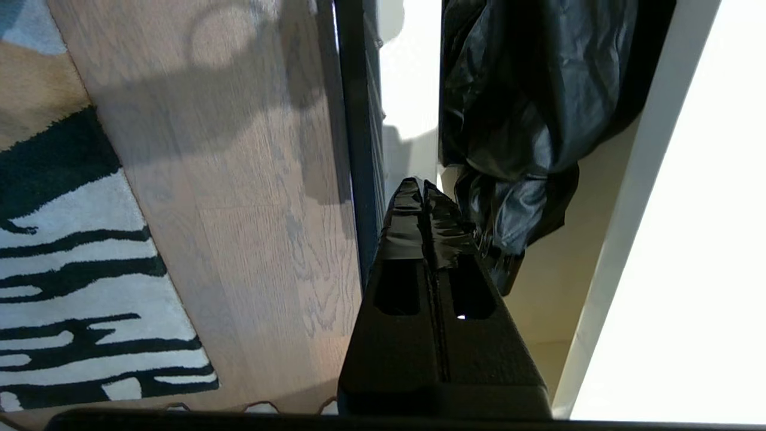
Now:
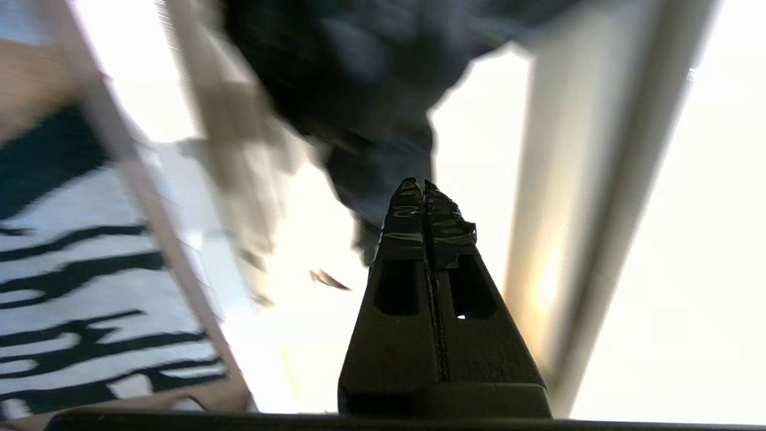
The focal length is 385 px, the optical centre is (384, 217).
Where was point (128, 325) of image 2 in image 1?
[125, 329]
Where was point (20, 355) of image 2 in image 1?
[18, 350]
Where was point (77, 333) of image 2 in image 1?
[74, 332]
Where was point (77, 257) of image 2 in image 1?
[80, 258]
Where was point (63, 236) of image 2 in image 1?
[70, 237]
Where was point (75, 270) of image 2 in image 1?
[77, 270]
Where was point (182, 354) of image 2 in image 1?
[175, 360]
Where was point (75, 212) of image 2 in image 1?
[80, 215]
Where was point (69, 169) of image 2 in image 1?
[77, 172]
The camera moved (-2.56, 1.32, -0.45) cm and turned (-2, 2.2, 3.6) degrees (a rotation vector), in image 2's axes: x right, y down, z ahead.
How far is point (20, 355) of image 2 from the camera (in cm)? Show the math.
Same point in image 1: (18, 350)
Lens distortion: small
Corrected for the turn = (18, 350) rotated by (2, -2.2, -3.6) degrees = (3, 363)
Parallax in x = 3 - 20 = -17 px
Pixels from centre = 3 - 384 = -381 px
Depth = (focal length * move right - pixels from centre * move ahead) / parallax = (385 * (-2.56) - (-381) * (-0.45)) / (-17) = (-985.6 - 171.45) / (-17) = -1157.05 / (-17) = 68.1 cm
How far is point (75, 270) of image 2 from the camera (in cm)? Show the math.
Same point in image 1: (77, 270)
Lens distortion: small
Corrected for the turn = (77, 270) rotated by (2, -2.2, -3.6) degrees = (57, 278)
Parallax in x = 57 - 75 = -18 px
Pixels from centre = 57 - 384 = -327 px
Depth = (focal length * move right - pixels from centre * move ahead) / parallax = (385 * (-2.56) - (-327) * (-0.45)) / (-18) = (-985.6 - 147.15) / (-18) = -1132.75 / (-18) = 62.9 cm
